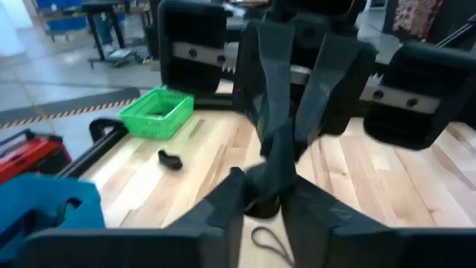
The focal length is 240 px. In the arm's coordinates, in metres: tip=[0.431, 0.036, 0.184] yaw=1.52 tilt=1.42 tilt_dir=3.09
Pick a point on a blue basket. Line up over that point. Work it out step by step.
Blue basket: pixel (33, 194)
Spot straight below the gripper: (262, 178)
Gap right in the image ≈ -0.289 m
Gap up in the image ≈ 0.155 m, ignoring height (the point only appears below the landing spot because of the viewpoint)
Image right, in the arm's axes = (cos(yaw), sin(yaw)) = (cos(1.52), sin(1.52)) = (0.051, 0.999)
Image up, in the arm's axes = (-sin(yaw), cos(yaw)) = (-0.999, 0.051)
Move = gap right × image right + gap up × image up = -0.289 × (0.051, 0.999) + 0.155 × (-0.999, 0.051) = (-0.170, -0.281) m
Goal = tip + move = (0.431, 0.036) + (-0.170, -0.281) = (0.261, -0.245) m
Distance to move = √((-0.170)² + (-0.281)²) = 0.328 m
Lined up to begin with (within 0.02 m)? 0.328 ≥ 0.02, so no
